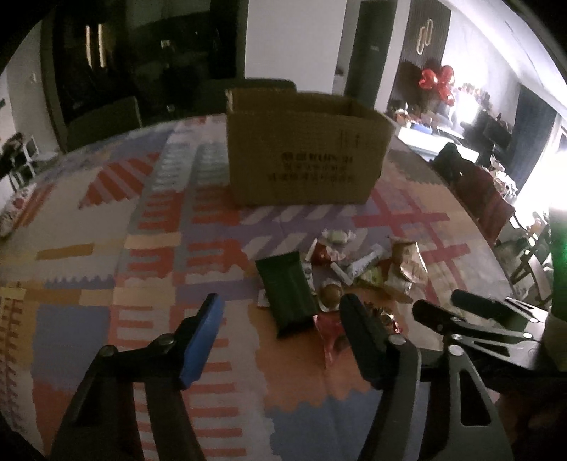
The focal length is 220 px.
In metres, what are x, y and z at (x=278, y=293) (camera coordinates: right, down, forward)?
(-0.002, 0.056, 0.232)

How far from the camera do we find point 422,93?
5.856ft

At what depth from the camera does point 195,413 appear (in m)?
0.15

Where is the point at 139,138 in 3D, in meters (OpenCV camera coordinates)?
(-0.424, -0.308, 0.498)

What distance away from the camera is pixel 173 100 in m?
1.15

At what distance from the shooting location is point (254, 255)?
27.8 cm

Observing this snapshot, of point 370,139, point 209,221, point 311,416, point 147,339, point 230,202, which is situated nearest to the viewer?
point 311,416

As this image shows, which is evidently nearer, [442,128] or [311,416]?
[311,416]

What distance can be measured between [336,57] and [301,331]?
1571 mm

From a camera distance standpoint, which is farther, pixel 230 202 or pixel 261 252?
pixel 230 202

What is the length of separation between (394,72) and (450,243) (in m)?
2.58

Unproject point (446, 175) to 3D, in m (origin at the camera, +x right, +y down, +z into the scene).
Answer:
(0.600, -0.239, 0.596)

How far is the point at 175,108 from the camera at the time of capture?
119.3cm

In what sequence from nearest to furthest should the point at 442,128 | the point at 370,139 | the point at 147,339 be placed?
the point at 147,339 < the point at 370,139 < the point at 442,128

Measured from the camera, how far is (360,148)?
0.27m

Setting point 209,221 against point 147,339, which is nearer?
point 147,339

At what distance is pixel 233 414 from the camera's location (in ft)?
0.52

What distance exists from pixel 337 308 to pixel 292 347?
6.9 centimetres

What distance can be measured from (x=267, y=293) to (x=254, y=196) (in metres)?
0.15

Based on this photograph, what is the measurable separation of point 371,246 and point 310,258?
101mm

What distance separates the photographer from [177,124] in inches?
21.69

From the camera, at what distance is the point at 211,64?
3.279 feet

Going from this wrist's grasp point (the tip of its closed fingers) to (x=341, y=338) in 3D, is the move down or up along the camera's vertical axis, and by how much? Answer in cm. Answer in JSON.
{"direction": "down", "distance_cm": 6.5}

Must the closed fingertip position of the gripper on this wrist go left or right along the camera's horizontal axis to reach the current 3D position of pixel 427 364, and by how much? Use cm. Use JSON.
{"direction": "right", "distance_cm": 5.9}

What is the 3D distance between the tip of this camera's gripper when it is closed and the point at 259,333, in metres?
0.11

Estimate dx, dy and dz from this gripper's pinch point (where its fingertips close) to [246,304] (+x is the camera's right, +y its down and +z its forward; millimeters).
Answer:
(-38, 37, 106)

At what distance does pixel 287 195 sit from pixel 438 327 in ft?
0.87
